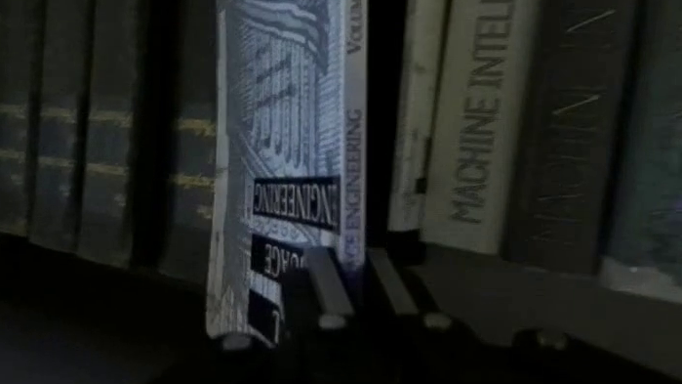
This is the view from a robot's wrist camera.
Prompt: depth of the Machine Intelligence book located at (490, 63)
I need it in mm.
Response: ~335 millimetres

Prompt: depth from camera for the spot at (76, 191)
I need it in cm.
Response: ~35.1 centimetres

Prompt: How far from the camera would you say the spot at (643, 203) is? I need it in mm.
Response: ~300 millimetres

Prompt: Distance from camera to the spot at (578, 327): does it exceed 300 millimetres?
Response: yes

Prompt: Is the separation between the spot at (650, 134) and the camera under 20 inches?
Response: yes

